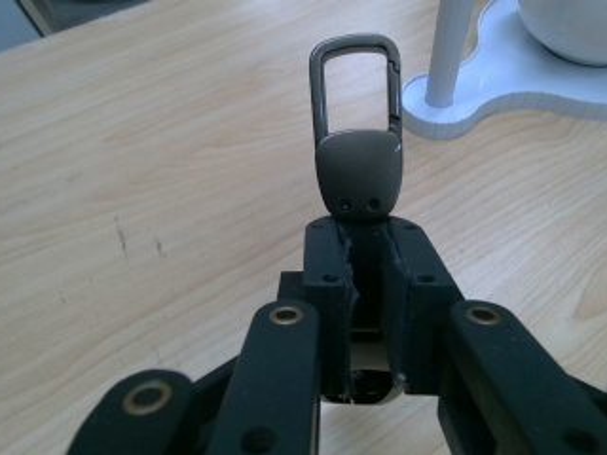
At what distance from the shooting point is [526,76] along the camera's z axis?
0.989 feet

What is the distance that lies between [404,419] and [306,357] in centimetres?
16.0

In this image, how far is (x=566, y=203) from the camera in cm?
25.5

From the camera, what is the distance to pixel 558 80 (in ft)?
0.972

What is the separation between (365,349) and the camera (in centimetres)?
10.5

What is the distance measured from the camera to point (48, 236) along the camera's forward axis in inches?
10.96

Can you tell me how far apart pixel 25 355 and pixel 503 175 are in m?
0.312

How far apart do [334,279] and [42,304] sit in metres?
0.235

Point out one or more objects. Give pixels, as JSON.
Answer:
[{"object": "small metal carabiner keychain", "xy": [353, 133]}]

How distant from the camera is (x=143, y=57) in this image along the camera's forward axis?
380mm

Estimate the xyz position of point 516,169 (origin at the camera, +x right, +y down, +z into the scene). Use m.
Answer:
(0.145, -0.039, 0.273)

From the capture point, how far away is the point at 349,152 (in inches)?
4.46

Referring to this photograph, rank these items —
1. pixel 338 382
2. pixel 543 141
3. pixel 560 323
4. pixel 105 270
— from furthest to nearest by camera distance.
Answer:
pixel 543 141
pixel 105 270
pixel 560 323
pixel 338 382

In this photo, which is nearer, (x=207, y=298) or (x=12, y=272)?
(x=207, y=298)

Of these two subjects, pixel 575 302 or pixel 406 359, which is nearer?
pixel 406 359

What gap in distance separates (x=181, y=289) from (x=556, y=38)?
30.8 cm

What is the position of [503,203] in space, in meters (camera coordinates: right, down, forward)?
(0.129, -0.015, 0.260)

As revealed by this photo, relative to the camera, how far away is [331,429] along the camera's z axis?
0.651ft
